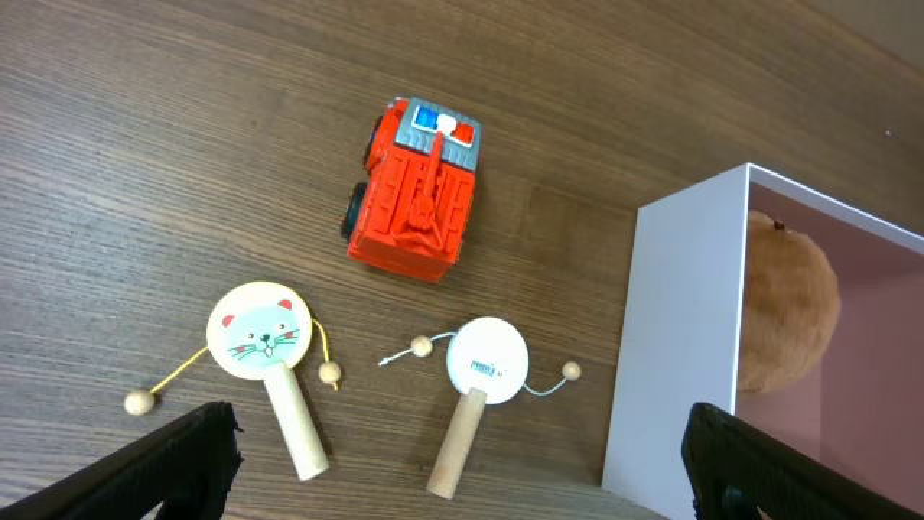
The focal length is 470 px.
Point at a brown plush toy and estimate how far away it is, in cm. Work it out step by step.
Position in the image: (790, 279)
Endpoints: (786, 384), (796, 233)
Size in the image = √((796 − 786)² + (384 − 233)²) = 151 px
True size ≈ 8.5 cm
Depth = focal length × true size ÷ size in the image = 470 × 8.5 ÷ 151 = 26.5 cm
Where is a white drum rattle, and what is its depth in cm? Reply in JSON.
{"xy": [488, 354], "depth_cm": 27.3}
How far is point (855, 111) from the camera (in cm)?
44.5
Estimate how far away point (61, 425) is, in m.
0.212
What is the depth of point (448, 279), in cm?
28.4
